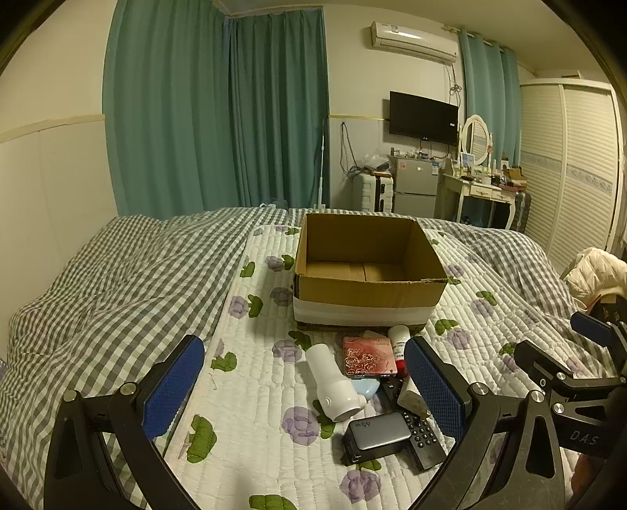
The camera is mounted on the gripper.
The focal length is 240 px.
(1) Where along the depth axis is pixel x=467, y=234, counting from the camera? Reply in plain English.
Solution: From where the picture was taken, pixel x=467, y=234 is about 0.553 m away.
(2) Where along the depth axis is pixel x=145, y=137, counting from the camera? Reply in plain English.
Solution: From where the picture was taken, pixel x=145, y=137 is about 0.903 m away.
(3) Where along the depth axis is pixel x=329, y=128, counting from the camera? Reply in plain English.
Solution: From where the picture was taken, pixel x=329, y=128 is about 1.980 m away.
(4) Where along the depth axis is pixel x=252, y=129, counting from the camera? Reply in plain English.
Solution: From where the picture was taken, pixel x=252, y=129 is about 2.046 m away.
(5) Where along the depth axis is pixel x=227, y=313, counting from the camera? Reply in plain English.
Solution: From where the picture was taken, pixel x=227, y=313 is about 0.363 m away.
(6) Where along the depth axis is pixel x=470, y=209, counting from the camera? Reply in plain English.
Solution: From where the picture was taken, pixel x=470, y=209 is about 2.020 m away.
